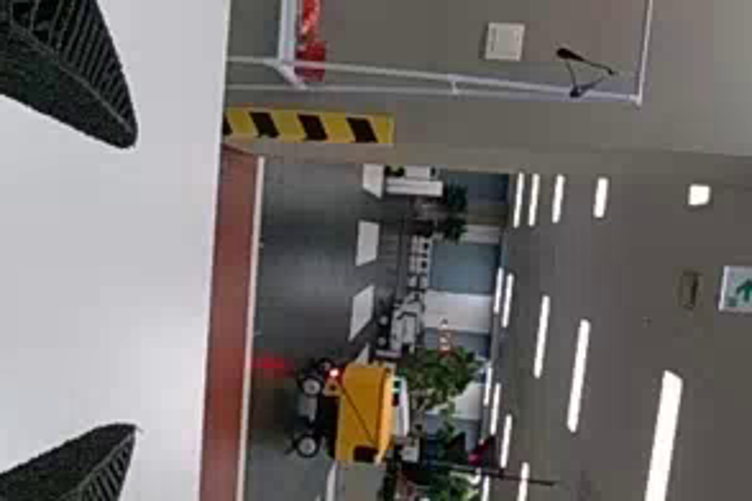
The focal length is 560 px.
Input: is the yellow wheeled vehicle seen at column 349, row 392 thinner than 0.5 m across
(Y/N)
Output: N.
